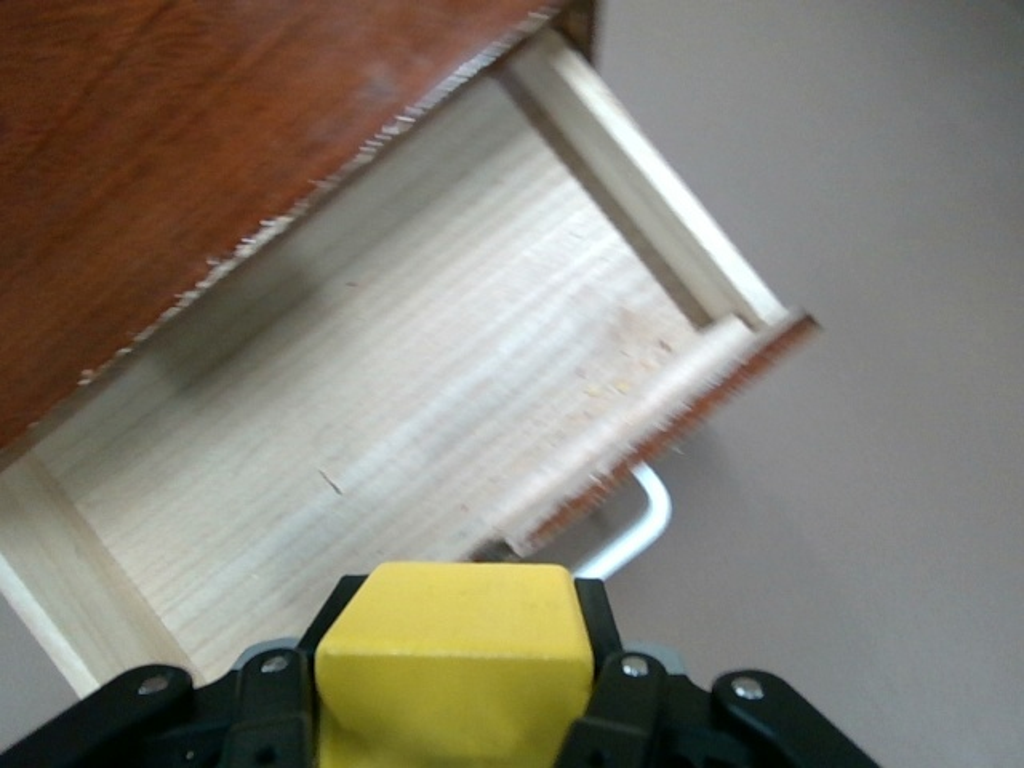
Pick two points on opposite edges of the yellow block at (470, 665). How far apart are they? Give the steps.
Actual size ≈ 4.9 cm
Edges: (316, 665), (592, 665)
Size in pixels = 592 − 316 = 276 px
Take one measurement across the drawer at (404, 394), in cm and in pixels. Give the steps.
Actual size ≈ 31.7 cm
Edges: (62, 669), (675, 178)
Size in pixels = √((675 − 62)² + (669 − 178)²) = 785 px
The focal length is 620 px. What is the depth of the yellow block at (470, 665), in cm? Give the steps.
Distance = focal length × actual size / size in pixels = 620 × 4.9 / 276 = 11.0 cm
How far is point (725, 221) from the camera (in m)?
0.418
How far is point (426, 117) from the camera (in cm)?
21.9
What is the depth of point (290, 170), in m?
0.214
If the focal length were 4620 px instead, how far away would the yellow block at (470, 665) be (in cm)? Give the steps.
Distance = focal length × actual size / size in pixels = 4620 × 4.9 / 276 = 82.0 cm
